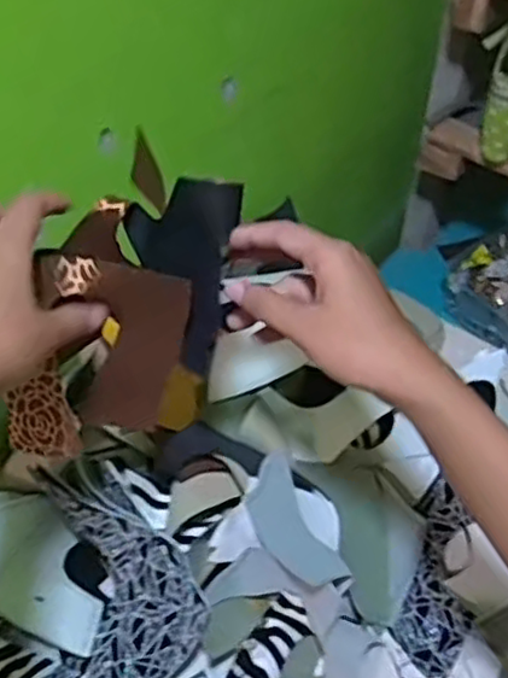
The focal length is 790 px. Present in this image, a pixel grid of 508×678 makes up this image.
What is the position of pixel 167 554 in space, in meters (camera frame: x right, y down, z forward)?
(-0.063, 0.156, 0.558)

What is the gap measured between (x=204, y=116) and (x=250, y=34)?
0.08 metres

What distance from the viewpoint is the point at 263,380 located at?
2.205 feet

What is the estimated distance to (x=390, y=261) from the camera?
1.19 m

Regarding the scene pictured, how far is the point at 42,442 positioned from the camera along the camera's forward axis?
0.48 metres

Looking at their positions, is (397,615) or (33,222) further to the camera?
(397,615)

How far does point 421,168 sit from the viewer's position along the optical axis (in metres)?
1.05

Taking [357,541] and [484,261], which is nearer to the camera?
[357,541]

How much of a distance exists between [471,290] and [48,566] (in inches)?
26.28

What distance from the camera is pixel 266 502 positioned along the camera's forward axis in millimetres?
584

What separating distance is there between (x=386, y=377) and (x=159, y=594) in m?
0.27

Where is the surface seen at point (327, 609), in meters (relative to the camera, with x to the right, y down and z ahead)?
(0.055, 0.204, 0.578)

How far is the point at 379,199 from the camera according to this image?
105.4 cm

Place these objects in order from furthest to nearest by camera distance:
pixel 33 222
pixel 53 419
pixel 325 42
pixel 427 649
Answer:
pixel 325 42 > pixel 427 649 > pixel 53 419 > pixel 33 222

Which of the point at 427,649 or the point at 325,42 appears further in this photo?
the point at 325,42

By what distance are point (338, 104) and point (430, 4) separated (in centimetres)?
16.7

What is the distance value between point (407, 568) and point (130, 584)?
8.54 inches

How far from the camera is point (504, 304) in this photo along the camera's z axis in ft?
3.38

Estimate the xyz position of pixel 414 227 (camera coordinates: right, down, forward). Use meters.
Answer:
(0.234, -0.160, 1.178)

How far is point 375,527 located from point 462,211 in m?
0.77

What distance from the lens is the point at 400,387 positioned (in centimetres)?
40.1

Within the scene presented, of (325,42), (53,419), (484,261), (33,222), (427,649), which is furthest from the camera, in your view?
(484,261)

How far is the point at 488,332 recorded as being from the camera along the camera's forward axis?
1.06 metres
